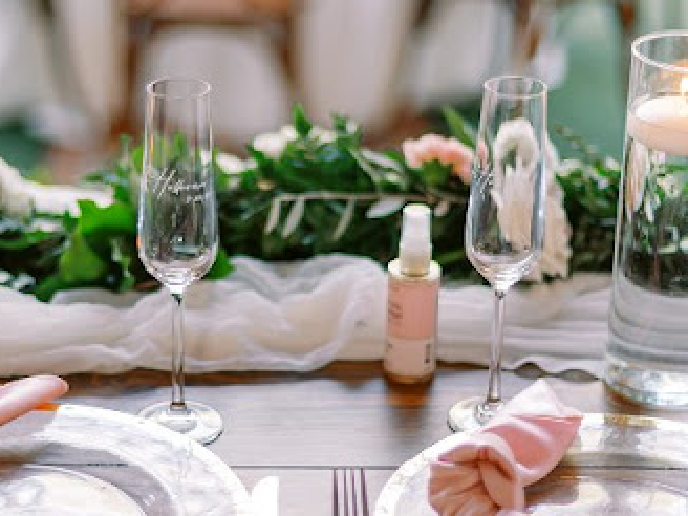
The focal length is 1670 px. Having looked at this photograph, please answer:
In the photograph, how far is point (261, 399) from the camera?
139cm

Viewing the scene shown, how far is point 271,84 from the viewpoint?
138 inches

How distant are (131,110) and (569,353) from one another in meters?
2.03

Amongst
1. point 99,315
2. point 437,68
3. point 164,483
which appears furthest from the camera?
point 437,68

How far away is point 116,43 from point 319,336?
2.06m

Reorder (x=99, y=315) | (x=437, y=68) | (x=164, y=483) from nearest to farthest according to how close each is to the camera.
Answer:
(x=164, y=483) < (x=99, y=315) < (x=437, y=68)

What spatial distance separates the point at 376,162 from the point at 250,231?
139 millimetres

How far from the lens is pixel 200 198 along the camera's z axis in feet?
4.10

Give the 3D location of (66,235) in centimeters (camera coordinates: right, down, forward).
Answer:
(-26, -2, 158)

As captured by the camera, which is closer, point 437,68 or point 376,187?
point 376,187

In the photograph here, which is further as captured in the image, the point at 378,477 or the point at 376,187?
the point at 376,187

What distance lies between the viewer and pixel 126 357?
56.1 inches

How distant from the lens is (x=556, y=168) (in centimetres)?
159

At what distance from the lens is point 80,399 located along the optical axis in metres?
1.38

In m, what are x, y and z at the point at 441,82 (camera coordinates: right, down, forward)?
(0.22, -0.39, 3.74)

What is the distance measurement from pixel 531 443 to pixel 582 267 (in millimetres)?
400

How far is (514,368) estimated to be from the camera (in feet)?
4.75

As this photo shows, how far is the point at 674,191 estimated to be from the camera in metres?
1.33

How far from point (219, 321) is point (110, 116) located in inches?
84.7

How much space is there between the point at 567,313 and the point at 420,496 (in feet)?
1.22

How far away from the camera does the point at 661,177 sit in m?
1.33

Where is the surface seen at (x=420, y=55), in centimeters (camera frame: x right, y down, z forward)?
(17, -44, 364)

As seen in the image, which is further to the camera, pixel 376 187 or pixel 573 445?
pixel 376 187
